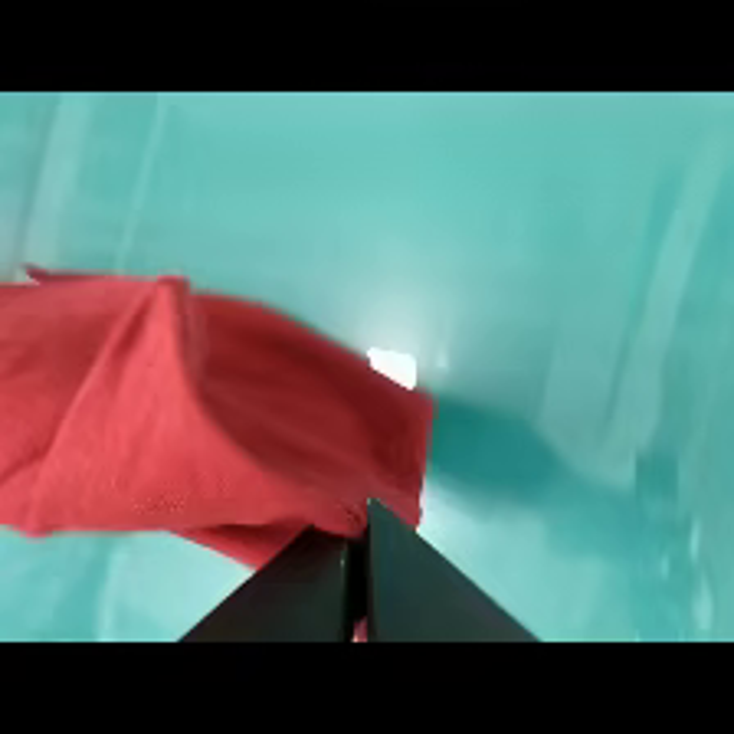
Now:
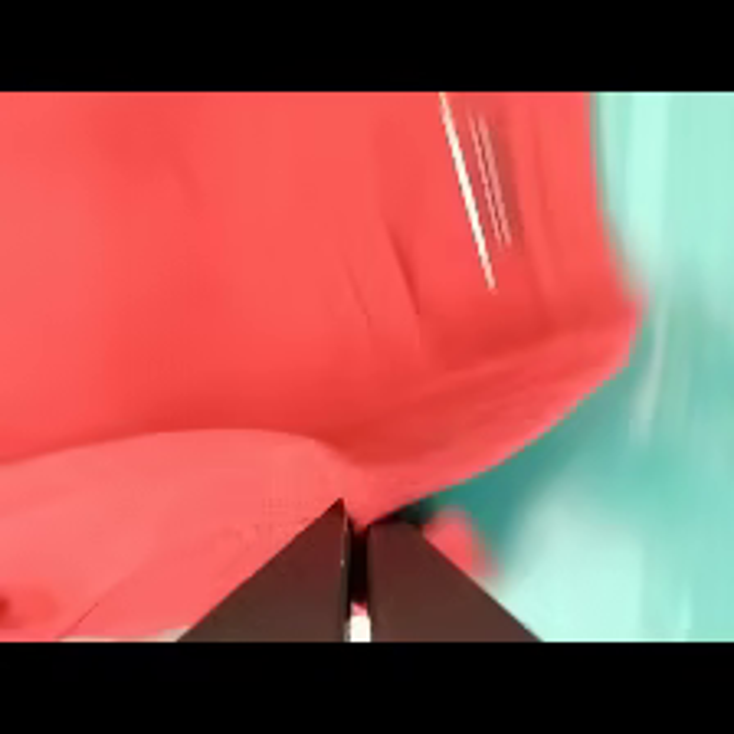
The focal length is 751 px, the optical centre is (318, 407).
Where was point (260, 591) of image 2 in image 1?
on the gripper
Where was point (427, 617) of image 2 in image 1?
on the gripper
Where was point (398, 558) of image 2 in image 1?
on the gripper
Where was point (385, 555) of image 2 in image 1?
on the gripper
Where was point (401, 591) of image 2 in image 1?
on the gripper
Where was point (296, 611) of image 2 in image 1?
on the gripper
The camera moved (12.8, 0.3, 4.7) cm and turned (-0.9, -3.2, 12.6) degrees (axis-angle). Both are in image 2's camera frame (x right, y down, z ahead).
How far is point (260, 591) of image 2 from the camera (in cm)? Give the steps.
Match in image 1: it moves with the camera, so can't triangulate
Depth: about 11.9 cm
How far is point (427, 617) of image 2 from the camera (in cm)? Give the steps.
Match in image 1: it moves with the camera, so can't triangulate
Depth: about 11.2 cm
